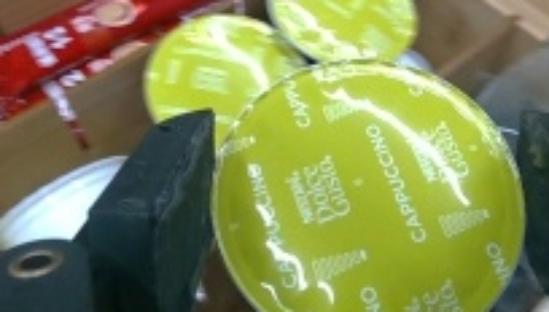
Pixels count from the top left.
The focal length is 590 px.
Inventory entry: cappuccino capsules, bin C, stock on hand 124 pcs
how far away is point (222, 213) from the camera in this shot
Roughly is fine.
87 mm
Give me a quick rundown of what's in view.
A round, shiny yellow-green capsule lid with white print fills much of the frame, between two dark gripper fingers. Two more lids of the same colour sit behind it, and there's red packaging at the upper left. Everything seems to be in or over a light wooden box, with a white rounded item at the lower left.
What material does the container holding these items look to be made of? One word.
Wood
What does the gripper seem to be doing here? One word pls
Grasping
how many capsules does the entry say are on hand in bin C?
The entry lists 124 pcs on hand.
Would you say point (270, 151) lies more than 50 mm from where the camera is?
yes
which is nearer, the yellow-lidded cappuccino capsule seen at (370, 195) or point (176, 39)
the yellow-lidded cappuccino capsule seen at (370, 195)
